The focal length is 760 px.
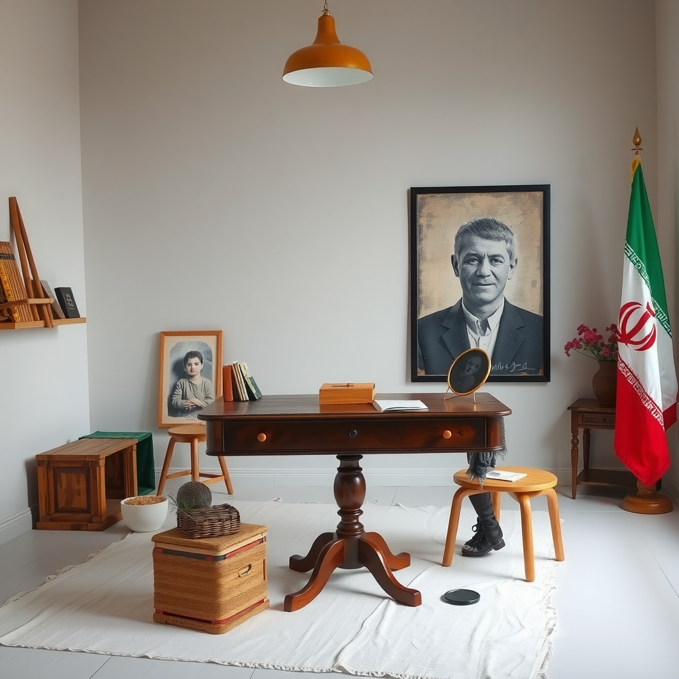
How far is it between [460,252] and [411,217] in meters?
0.42

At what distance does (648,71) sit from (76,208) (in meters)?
4.07

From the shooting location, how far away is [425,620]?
2.99m

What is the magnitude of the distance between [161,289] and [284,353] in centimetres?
103

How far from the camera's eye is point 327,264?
5.37m

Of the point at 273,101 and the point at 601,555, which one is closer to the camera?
the point at 601,555

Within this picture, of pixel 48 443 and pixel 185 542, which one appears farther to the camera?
pixel 48 443

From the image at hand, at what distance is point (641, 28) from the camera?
16.5ft

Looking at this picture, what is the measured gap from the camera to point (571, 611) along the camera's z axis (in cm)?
308

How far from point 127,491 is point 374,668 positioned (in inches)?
106

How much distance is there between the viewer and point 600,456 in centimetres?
522

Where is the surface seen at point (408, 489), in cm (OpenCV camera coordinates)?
(48, 104, 524)

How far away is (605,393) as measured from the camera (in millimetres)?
4840

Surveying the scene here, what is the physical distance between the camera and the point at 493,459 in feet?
11.2

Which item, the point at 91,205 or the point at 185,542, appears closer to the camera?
the point at 185,542

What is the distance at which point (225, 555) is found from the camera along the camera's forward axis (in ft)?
9.52

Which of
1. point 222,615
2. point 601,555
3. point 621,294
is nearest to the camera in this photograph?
point 222,615

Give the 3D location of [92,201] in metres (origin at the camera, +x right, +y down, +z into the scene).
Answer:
(-1.81, -1.01, 5.55)

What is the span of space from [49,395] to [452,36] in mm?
3653

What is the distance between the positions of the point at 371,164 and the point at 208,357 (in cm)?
181

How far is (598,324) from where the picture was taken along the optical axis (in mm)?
5152

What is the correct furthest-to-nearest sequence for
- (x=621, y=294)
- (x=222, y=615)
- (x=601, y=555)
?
(x=621, y=294) → (x=601, y=555) → (x=222, y=615)

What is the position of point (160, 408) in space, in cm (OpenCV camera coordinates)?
(-130, 50, 549)
